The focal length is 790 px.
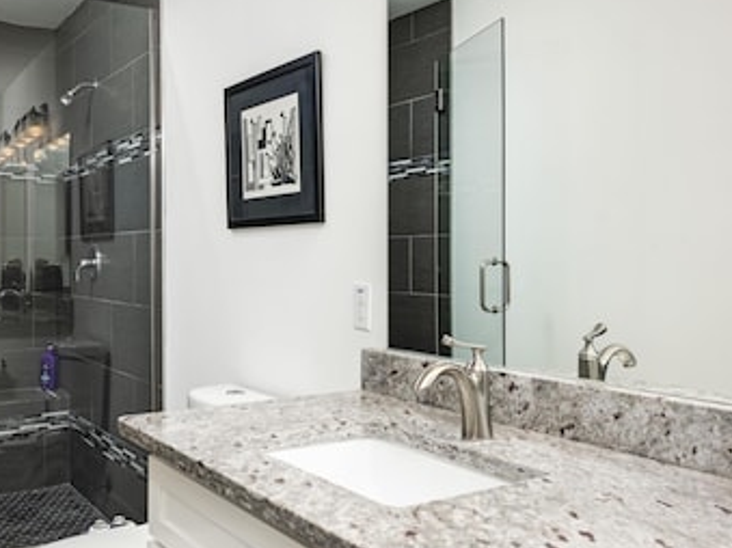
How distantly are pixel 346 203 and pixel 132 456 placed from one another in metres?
1.51

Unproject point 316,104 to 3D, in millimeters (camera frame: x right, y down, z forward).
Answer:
(-130, -438, 2033)

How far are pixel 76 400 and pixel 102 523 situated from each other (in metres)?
0.48

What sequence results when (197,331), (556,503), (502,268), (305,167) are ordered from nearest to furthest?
1. (556,503)
2. (502,268)
3. (305,167)
4. (197,331)

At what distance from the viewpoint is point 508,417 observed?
1488 millimetres

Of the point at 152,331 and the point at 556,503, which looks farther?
the point at 152,331

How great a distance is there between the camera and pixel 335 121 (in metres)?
1.99

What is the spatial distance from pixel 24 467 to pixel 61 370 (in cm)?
38

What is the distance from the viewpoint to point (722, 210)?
119cm

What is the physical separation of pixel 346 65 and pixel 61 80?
145cm

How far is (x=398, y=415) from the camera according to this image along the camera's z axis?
160 cm

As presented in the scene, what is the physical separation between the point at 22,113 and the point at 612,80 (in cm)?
226

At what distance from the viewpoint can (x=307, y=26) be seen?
6.86ft

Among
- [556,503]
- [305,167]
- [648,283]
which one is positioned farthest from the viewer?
[305,167]

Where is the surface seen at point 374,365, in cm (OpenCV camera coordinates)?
(2, 21, 183)

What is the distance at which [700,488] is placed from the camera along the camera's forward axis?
1.09 metres

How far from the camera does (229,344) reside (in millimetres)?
2521

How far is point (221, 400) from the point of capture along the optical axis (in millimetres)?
2234

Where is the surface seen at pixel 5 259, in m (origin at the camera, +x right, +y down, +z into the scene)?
(-1.35, -0.05, 2.88)

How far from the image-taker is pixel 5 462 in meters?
2.93

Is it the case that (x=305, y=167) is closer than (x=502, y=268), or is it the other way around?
(x=502, y=268)

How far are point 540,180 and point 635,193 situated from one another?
205 mm

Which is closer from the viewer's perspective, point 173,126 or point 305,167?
point 305,167
